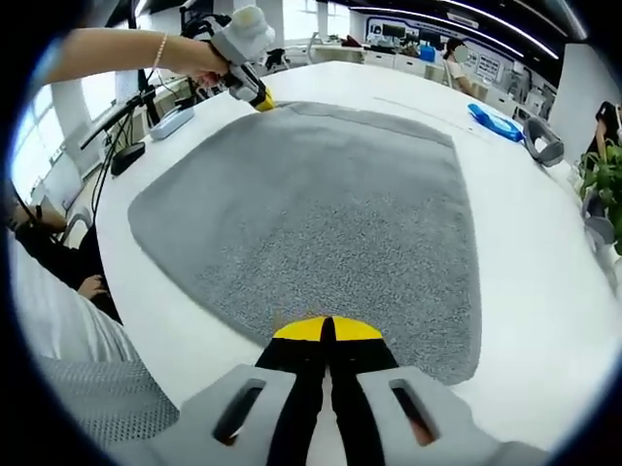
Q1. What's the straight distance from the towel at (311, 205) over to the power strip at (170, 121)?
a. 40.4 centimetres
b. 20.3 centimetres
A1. a

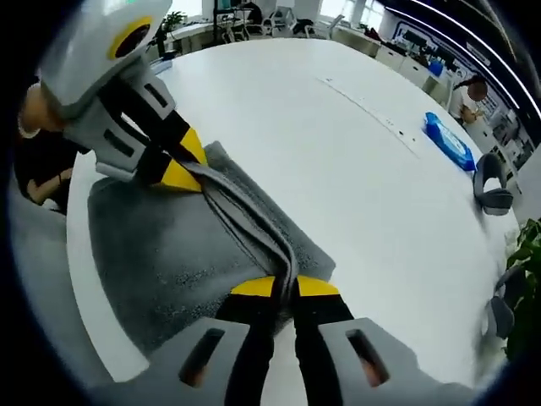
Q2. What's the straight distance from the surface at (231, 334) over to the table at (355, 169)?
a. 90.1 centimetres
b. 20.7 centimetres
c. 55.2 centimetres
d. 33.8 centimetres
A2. b

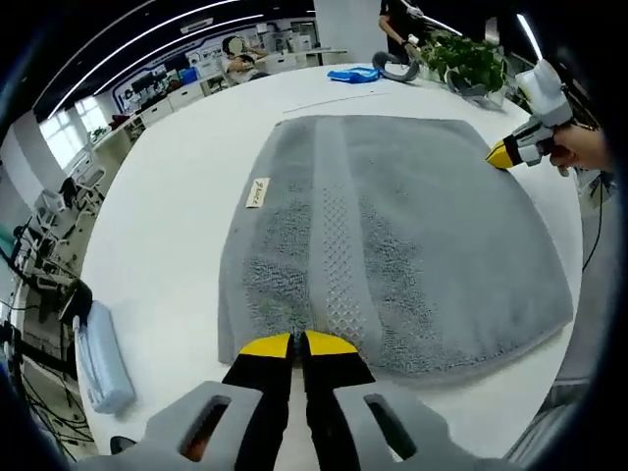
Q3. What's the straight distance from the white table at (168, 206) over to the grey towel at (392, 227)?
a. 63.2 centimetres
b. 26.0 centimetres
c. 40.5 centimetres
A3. b

